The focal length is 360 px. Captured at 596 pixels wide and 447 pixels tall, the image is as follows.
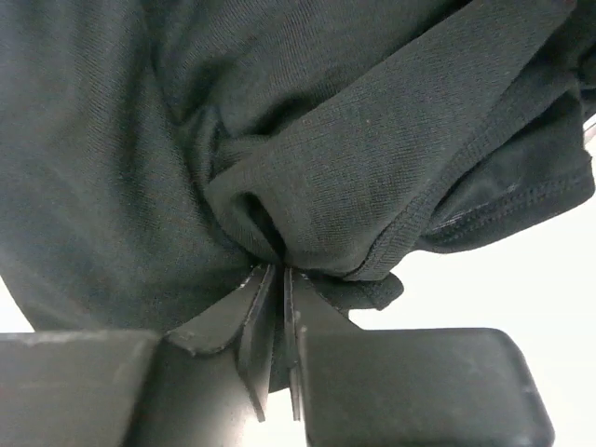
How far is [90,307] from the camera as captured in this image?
13.9 cm

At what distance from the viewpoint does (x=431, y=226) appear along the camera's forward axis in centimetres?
12.4

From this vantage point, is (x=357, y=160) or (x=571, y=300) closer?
(x=357, y=160)

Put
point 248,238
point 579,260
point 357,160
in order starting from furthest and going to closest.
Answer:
point 579,260, point 248,238, point 357,160

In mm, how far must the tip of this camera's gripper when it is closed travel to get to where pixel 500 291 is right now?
109

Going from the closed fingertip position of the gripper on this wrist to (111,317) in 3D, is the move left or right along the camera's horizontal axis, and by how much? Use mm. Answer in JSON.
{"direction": "left", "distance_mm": 64}

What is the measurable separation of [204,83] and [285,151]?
0.120 ft

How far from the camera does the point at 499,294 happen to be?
17.3 centimetres

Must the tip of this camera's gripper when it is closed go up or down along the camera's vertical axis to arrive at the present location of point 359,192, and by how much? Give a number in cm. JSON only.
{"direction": "up", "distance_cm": 2.7}

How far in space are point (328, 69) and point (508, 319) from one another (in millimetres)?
151

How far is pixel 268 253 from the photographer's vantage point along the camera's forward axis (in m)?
0.13

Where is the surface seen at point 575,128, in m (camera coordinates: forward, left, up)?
(0.123, -0.097, 0.034)

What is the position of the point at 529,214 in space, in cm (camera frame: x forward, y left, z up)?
(12.5, -8.3, 0.5)

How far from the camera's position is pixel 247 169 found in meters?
0.11

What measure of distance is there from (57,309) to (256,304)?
103 mm

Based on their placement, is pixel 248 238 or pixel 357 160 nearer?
pixel 357 160

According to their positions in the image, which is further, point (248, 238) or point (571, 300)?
point (571, 300)

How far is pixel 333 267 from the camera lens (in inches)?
4.73

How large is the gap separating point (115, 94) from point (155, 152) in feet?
0.07

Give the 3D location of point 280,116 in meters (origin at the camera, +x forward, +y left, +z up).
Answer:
(0.117, 0.003, 0.036)

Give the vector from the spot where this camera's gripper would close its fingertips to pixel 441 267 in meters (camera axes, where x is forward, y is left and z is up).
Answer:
(0.023, -0.077, -0.002)

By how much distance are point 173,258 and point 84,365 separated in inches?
3.78

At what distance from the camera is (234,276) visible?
0.13m

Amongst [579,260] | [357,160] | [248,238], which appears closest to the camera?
[357,160]

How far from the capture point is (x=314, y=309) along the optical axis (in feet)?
0.30

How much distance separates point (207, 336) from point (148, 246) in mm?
62

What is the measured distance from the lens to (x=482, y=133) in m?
0.11
